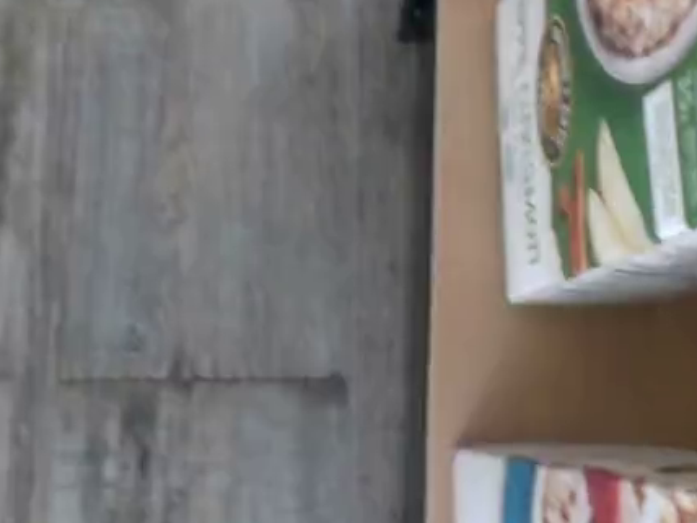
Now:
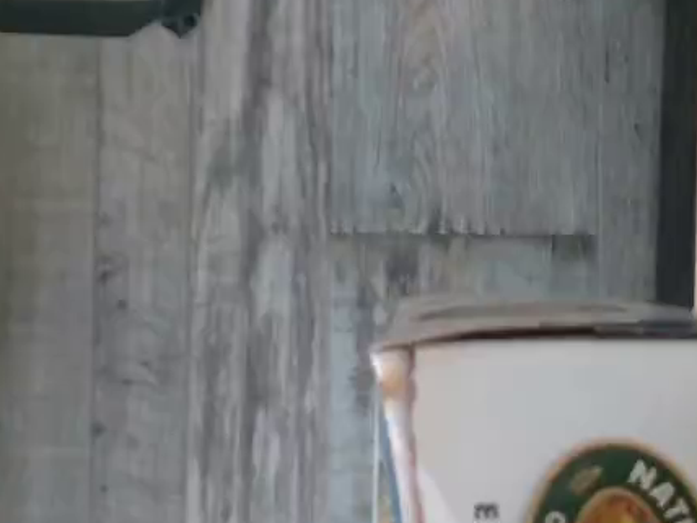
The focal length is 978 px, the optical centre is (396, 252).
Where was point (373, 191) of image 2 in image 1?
[111, 333]
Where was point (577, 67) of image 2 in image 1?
[331, 208]
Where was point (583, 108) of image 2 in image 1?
[337, 249]
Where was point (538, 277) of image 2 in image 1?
[288, 426]
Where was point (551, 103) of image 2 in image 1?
[304, 243]
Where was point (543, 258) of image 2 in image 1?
[292, 402]
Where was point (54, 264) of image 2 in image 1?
out of view
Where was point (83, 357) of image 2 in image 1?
out of view
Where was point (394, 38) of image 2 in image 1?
[142, 173]
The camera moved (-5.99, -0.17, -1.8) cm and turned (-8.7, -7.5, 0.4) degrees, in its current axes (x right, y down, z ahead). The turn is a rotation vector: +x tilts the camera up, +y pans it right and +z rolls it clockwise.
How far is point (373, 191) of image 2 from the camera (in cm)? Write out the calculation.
In image 1: (111, 333)
Lens distortion: small
Without the rotation = (111, 333) rotated by (8.7, 7.5, -0.4) degrees = (246, 185)
Shift in x = 246 - 373 = -127 px
Pixels from centre = 246 - 396 = -150 px
Depth = (focal length * move right - pixels from centre * move ahead) / shift = (978 * (-5.99) - (-150) * (-1.8)) / (-127) = (-5858.22 - 270) / (-127) = -6128.22 / (-127) = 48.3 cm
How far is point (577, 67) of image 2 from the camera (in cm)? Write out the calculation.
In image 1: (331, 208)
Lens distortion: small
Without the rotation = (331, 208) rotated by (8.7, 7.5, -0.4) degrees = (459, 57)
Shift in x = 459 - 577 = -118 px
Pixels from centre = 459 - 396 = 63 px
Depth = (focal length * move right - pixels from centre * move ahead) / shift = (978 * (-5.99) - 63 * (-1.8)) / (-118) = (-5858.22 - (-113.4)) / (-118) = -5744.82 / (-118) = 48.7 cm
